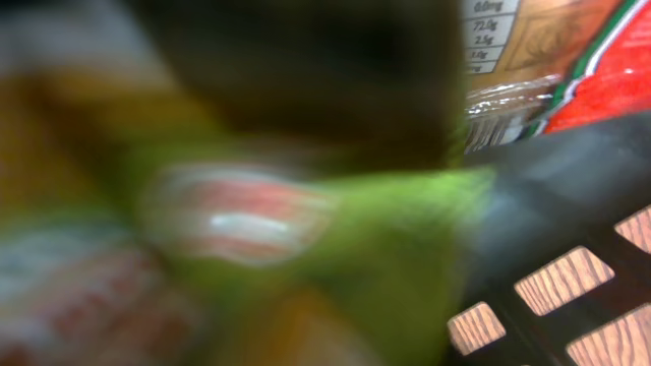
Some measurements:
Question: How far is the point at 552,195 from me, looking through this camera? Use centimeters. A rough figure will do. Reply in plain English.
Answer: Maybe 12 centimetres.

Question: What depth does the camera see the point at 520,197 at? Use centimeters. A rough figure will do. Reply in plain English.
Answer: Looks like 12 centimetres.

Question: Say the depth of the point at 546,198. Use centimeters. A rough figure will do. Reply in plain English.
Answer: Somewhere near 12 centimetres.

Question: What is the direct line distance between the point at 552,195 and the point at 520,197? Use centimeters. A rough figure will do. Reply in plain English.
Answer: Best guess: 1 centimetre.

